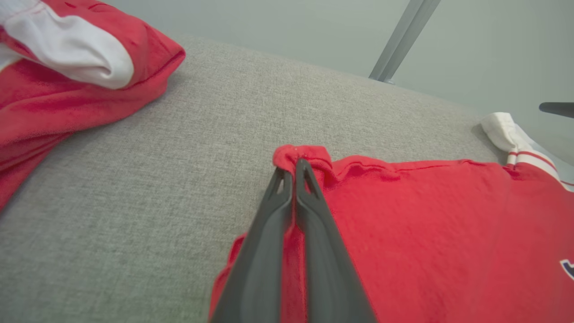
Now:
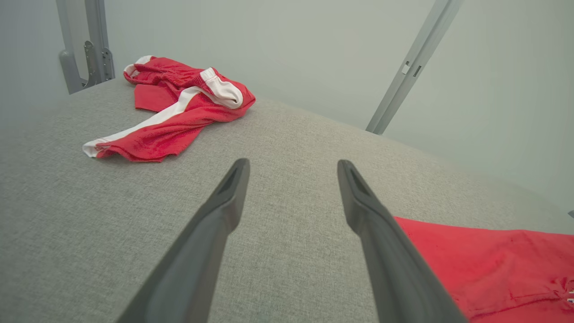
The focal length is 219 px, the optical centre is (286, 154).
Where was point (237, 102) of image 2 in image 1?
[113, 72]
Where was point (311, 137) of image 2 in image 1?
[315, 124]
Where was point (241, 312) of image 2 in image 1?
out of view
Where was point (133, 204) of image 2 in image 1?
out of view
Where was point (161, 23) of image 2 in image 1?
out of view
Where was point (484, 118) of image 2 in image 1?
[521, 47]
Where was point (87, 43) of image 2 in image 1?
out of view
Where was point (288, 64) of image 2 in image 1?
out of view
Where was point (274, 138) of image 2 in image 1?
[236, 146]
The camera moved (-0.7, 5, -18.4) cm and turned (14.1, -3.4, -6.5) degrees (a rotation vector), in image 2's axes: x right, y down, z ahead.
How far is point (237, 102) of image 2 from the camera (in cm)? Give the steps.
Same point in image 1: (113, 72)
Lens distortion: too large to triangulate
Depth by eye ~ 29.9 cm
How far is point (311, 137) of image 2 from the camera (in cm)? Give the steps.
Same point in image 1: (315, 124)
Lens distortion: small
With the camera's turn undone = (315, 124) rotated by (-14.1, 3.4, 6.5) degrees = (328, 182)
Shift in y = 182 - 137 = 45 px
Pixels from centre = 182 - 154 = 28 px
Depth = (focal length * move down - pixels from centre * move ahead) / shift = (219 * 5 - 28 * (-18.4)) / 45 = (1095 - (-515.2)) / 45 = 1610.2 / 45 = 35.8 cm
